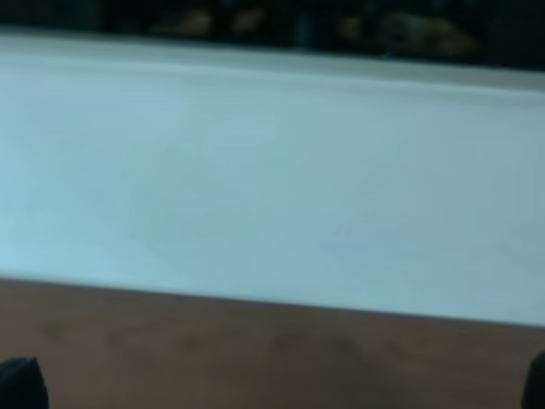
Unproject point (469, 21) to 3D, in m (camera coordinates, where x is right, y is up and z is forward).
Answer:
(0.230, 0.214, 0.558)

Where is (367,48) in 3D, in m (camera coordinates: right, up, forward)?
(0.116, 0.189, 0.582)

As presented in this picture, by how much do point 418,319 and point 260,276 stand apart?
0.260 m

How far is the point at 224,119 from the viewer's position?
0.610 metres

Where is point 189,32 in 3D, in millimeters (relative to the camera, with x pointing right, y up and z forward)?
(-103, 211, 590)

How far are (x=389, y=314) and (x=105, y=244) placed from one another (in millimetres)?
460

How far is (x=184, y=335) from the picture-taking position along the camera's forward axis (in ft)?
2.250

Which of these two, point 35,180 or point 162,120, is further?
point 35,180

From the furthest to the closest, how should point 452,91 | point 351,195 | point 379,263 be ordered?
point 379,263 > point 351,195 > point 452,91

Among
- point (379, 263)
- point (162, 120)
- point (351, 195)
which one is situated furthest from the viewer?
point (379, 263)

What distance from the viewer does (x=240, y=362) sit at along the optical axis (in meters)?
0.648

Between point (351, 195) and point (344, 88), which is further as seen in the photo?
point (351, 195)

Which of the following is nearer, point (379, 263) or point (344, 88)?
point (344, 88)

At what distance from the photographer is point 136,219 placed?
70.0cm

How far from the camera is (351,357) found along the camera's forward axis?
2.207ft

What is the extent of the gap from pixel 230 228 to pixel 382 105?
10.81 inches

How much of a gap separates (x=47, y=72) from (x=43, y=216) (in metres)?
0.227

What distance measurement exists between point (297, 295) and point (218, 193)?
218 millimetres

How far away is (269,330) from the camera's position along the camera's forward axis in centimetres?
70.4

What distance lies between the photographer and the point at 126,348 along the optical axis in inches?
25.83

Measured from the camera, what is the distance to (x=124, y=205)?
68.9cm

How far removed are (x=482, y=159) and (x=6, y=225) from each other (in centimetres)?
69.8

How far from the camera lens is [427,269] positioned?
715 mm
